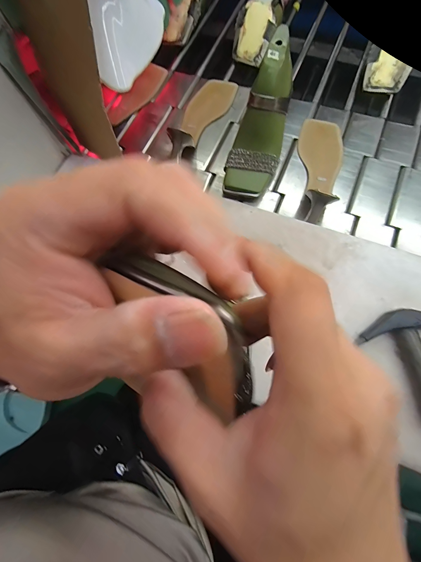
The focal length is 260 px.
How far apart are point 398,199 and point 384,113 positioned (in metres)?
0.195

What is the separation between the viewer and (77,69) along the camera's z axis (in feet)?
0.935

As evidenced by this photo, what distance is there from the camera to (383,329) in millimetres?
299

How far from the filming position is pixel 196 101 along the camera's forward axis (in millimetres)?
526

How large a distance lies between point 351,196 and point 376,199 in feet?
0.134

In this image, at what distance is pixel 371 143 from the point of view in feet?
1.552

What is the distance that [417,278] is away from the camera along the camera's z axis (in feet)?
1.101

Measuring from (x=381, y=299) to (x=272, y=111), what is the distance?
1.042ft

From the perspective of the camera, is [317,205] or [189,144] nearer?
[317,205]

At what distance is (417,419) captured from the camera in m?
0.291

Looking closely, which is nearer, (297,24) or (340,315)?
(340,315)

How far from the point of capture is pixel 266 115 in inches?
15.93

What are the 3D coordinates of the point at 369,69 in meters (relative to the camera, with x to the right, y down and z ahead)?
(0.301, -0.399, 0.491)

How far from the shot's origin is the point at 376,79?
1.612 ft

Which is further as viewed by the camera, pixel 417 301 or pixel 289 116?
pixel 289 116

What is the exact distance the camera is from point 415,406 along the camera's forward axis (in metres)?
0.289

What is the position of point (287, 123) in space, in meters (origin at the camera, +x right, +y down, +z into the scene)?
(0.146, -0.300, 0.495)

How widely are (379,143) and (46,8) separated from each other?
1.702 ft

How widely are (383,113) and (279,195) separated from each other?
0.899ft

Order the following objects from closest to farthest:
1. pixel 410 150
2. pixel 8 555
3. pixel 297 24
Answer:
pixel 8 555 < pixel 410 150 < pixel 297 24

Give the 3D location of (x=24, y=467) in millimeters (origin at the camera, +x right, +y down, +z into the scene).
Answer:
(-247, 248, 345)

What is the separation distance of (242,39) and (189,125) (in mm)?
229

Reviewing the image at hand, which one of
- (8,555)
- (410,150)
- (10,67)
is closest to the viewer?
(8,555)
